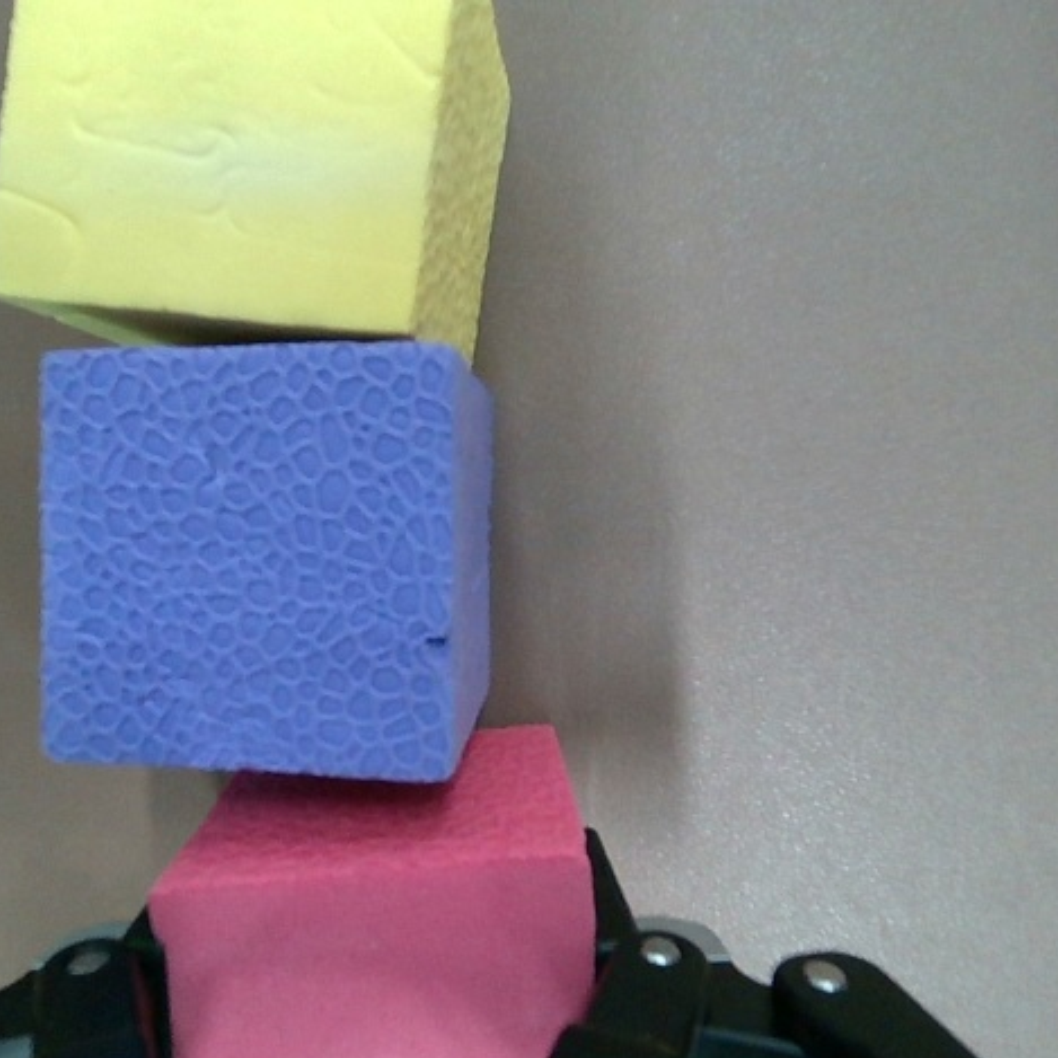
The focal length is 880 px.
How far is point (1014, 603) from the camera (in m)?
0.16
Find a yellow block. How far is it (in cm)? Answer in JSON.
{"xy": [228, 170], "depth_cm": 11.4}
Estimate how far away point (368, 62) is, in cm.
11.2
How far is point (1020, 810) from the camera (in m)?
0.16
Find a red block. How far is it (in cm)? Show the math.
Position in the image: (357, 930)
Opposite edges: (167, 959), (590, 893)
Apparent span = sqrt((590 - 167)^2 + (959 - 893)^2) = 428 px
Actual span: about 5.7 cm
Depth = focal length * actual span / apparent span = 880 * 5.7 / 428 = 11.7 cm
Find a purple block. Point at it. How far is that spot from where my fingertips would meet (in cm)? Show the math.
Where the fingertips would meet: pixel (399, 863), depth: about 16.4 cm
Purple block: pixel (267, 513), depth: about 11.4 cm
Forward = object depth - fingertip depth = 11.4 - 16.4 = -5.0 cm
Right of the fingertips: about -1.4 cm
Down from the fingertips: about -6.4 cm
Distance = sqrt(forward^2 + right^2 + down^2) = sqrt((-5.0)^2 + (-1.4)^2 + (-6.4)^2) = 8.2 cm
